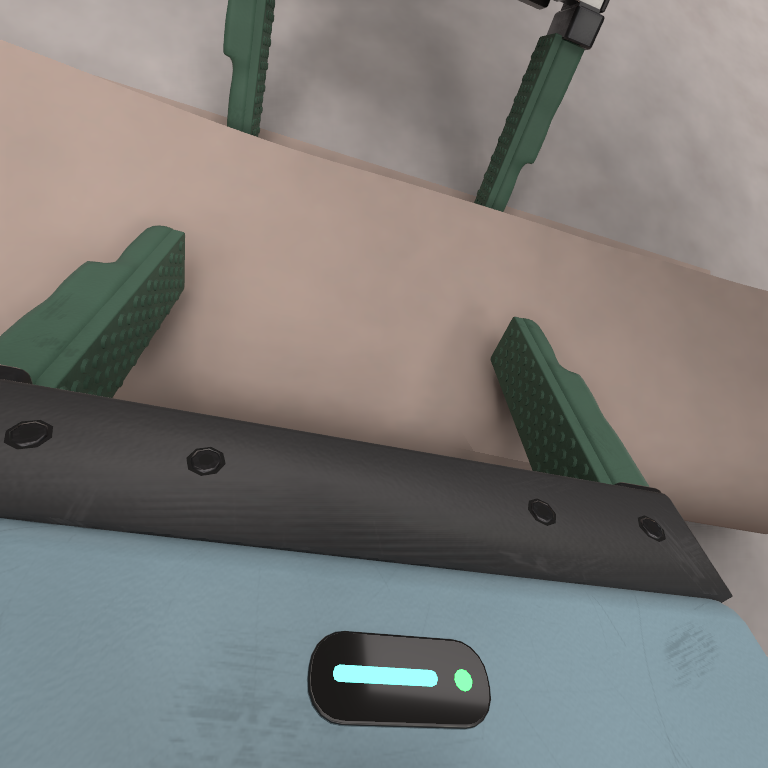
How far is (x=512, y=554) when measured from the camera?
61 millimetres

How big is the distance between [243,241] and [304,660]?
146 millimetres

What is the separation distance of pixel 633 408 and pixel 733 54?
1.124 feet

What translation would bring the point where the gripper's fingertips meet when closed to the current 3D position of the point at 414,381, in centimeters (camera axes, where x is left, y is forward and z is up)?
(-2.0, 0.2, -2.7)

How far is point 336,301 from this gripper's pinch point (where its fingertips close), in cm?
1.1

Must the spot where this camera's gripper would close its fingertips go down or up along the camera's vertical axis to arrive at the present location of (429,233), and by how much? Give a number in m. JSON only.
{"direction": "up", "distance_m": 0.035}

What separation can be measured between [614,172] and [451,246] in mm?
158

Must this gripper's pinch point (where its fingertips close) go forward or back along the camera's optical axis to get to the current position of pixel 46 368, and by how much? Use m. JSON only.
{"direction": "back", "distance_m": 0.072}

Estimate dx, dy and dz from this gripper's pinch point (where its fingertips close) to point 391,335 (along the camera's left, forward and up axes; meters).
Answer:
(-0.012, 0.008, -0.010)

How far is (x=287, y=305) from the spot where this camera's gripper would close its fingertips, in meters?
0.024

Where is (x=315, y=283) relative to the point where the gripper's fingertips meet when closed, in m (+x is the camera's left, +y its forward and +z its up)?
(0.015, 0.009, 0.009)

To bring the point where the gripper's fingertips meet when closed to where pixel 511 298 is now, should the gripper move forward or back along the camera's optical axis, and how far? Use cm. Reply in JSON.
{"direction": "forward", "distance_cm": 3.3}

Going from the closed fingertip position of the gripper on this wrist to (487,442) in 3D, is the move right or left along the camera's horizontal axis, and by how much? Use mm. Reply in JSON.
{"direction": "right", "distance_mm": 46}

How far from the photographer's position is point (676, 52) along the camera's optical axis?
310 mm

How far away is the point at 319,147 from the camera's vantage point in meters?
0.217

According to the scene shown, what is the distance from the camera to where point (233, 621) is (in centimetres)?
4.4

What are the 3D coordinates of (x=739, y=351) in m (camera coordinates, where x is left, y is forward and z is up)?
(-0.158, 0.194, 0.014)

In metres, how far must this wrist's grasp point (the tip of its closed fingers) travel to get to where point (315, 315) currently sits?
0.015

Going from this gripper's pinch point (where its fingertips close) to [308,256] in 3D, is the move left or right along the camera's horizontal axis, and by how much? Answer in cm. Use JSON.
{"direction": "left", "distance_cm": 1.8}

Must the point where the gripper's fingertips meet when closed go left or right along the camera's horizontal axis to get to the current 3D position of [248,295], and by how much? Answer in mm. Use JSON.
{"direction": "left", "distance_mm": 36}
